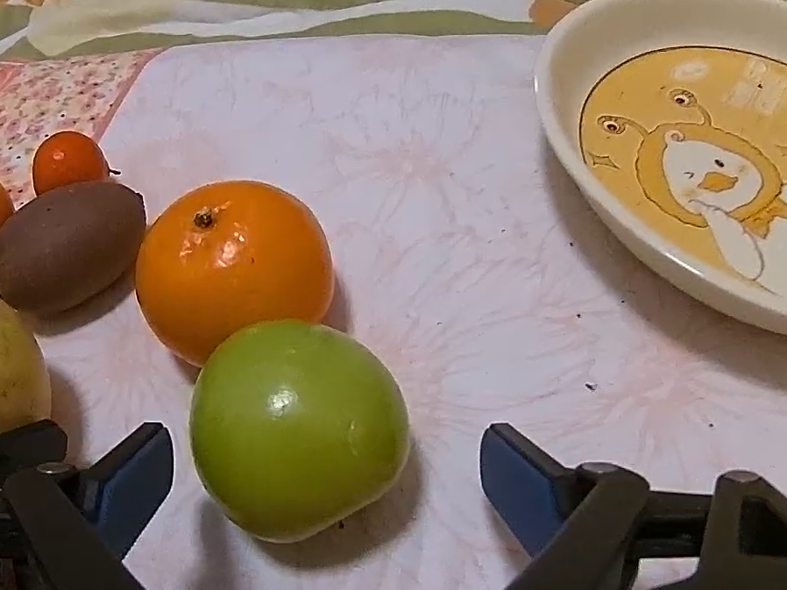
**Question:** To pick up the green apple seen at (300,422), how wide is it across?
**Answer:** Approximately 5.1cm

**Question:** Looking at this photo, what's the depth of the bowl?
**Answer:** Approximately 22.4cm

**Question:** Which has more distance from the camera: the green apple seen at (300,422) or the kiwi?
**Answer:** The kiwi

